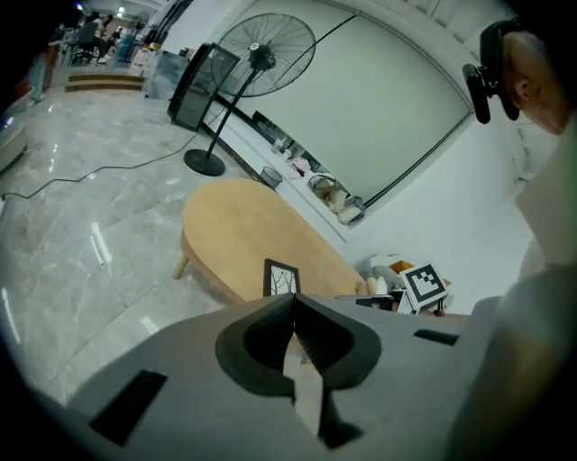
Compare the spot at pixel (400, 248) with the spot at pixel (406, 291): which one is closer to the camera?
spot at pixel (406, 291)

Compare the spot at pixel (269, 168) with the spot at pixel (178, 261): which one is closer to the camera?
spot at pixel (178, 261)

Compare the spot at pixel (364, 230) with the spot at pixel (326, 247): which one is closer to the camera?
spot at pixel (326, 247)

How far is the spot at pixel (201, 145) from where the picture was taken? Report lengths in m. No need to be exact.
1.2

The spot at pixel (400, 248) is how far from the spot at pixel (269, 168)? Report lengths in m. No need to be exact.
1.6

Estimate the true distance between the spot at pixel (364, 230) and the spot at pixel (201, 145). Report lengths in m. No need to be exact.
2.0

